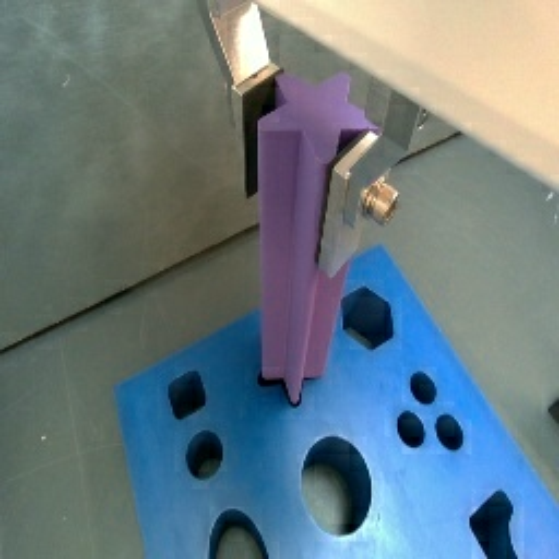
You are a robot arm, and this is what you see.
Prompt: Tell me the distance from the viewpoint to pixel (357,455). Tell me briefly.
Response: Somewhere near 221 mm.

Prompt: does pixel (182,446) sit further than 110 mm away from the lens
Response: Yes.

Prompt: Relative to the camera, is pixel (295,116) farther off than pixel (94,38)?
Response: No.

